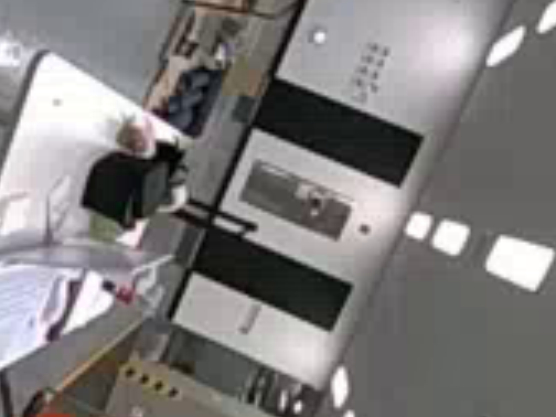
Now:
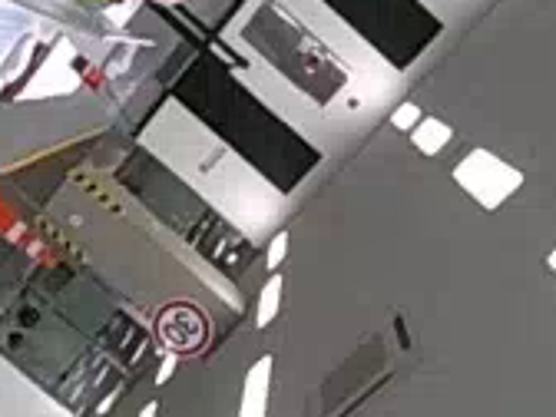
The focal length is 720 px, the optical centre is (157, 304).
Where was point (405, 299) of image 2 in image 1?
[486, 401]
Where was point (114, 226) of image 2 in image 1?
[175, 409]
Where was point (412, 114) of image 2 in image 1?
[424, 222]
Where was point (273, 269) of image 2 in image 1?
[341, 407]
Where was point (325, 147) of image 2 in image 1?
[353, 276]
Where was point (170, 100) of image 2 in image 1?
[194, 277]
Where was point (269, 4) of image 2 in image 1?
[258, 167]
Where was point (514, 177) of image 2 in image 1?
[545, 253]
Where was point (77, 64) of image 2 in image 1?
[107, 286]
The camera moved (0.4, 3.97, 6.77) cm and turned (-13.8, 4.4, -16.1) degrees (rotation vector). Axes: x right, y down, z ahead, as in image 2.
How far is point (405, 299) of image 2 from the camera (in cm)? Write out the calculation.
In image 1: (486, 401)
Lens distortion: small
With the camera's turn undone = (486, 401) rotated by (13.8, -4.4, 16.1) degrees = (403, 305)
Shift in y = 305 - 299 = 6 px, too small to triangulate
Estimated depth: about 451.1 cm
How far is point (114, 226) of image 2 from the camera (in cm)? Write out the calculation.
In image 1: (175, 409)
Lens distortion: small
With the camera's turn undone = (175, 409) rotated by (13.8, -4.4, 16.1) degrees = (115, 230)
Shift in y = 230 - 226 = 4 px, too small to triangulate
Estimated depth: about 803.9 cm
